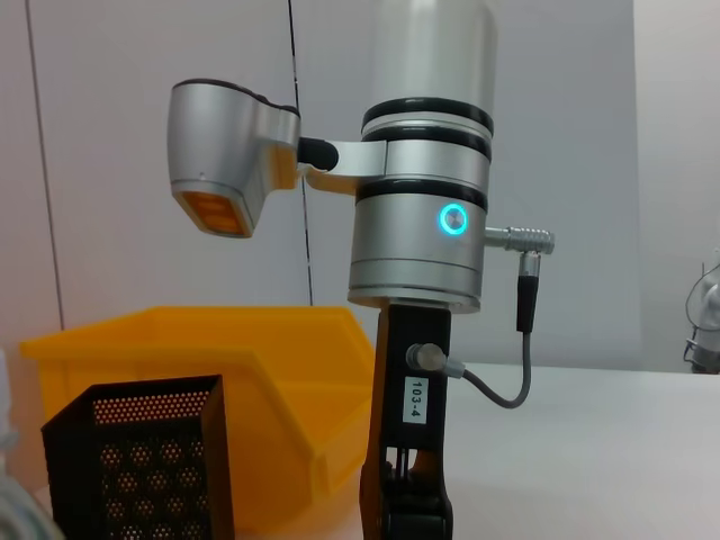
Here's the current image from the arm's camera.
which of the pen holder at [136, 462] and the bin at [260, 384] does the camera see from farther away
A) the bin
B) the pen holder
A) the bin
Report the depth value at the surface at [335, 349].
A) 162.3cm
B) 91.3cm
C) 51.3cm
C) 51.3cm
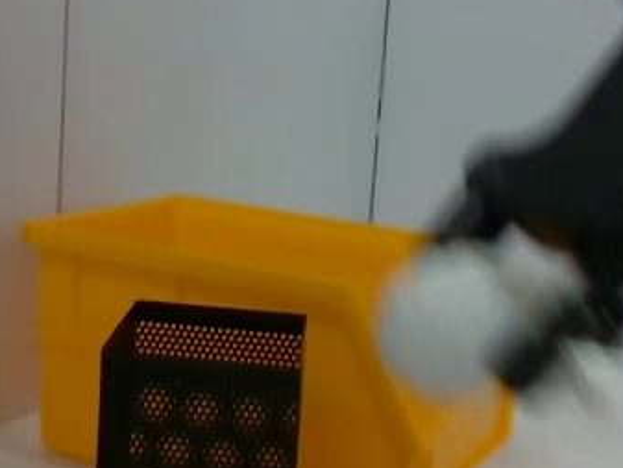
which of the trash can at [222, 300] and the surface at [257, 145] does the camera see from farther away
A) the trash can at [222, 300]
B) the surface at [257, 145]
B) the surface at [257, 145]
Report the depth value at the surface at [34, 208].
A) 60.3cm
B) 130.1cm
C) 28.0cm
A) 60.3cm
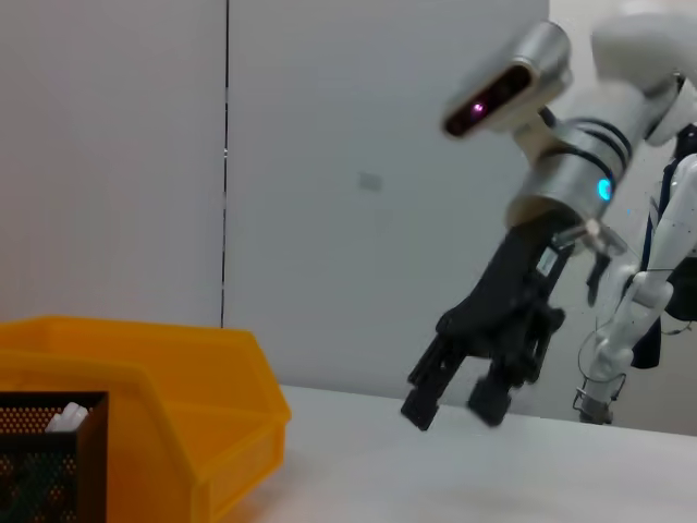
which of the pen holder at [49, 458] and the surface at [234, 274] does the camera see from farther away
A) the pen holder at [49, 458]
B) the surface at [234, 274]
B) the surface at [234, 274]
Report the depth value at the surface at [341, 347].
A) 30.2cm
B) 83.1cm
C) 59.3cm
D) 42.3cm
B) 83.1cm
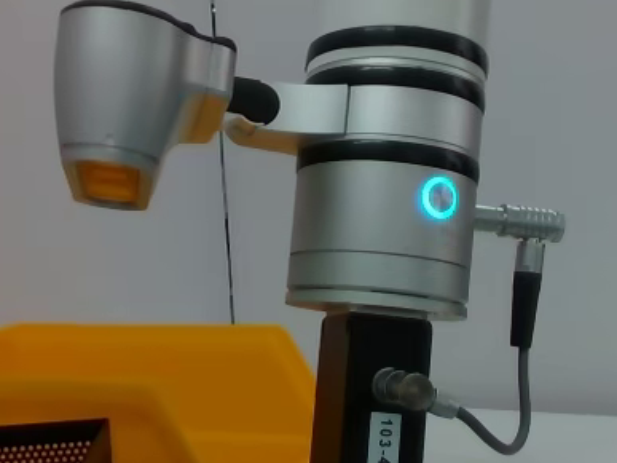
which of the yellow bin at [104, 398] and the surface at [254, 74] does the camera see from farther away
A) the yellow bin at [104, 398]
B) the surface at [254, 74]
B) the surface at [254, 74]
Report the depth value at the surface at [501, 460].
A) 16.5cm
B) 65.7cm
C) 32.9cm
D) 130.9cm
B) 65.7cm
